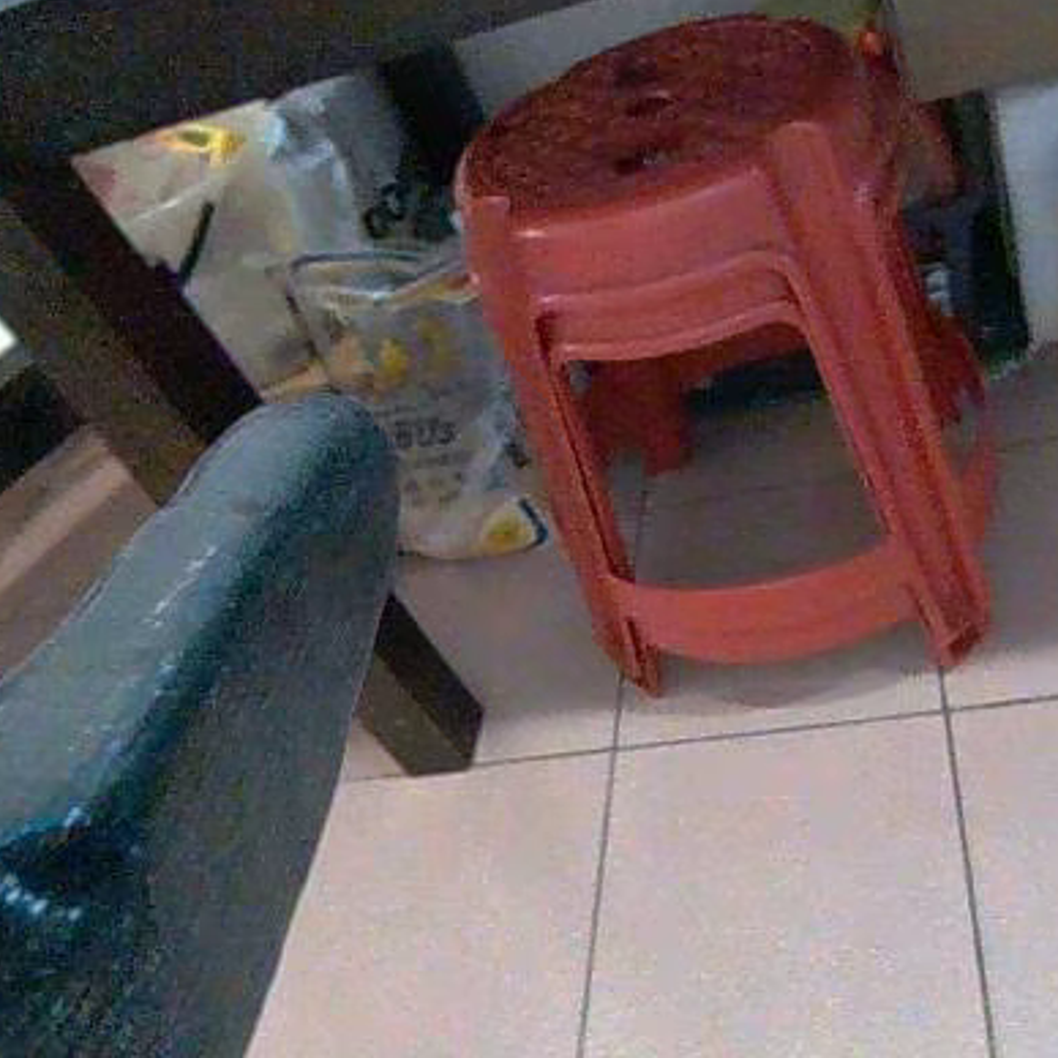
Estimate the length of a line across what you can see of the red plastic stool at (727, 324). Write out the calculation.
Physical size ≈ 50.2 cm
Endpoints: (647, 38), (818, 650)
Size in pixels = √((818 - 647)² + (650 - 38)²) = 635 px
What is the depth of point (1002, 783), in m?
0.841
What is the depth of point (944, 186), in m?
1.130
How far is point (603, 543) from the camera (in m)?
0.881
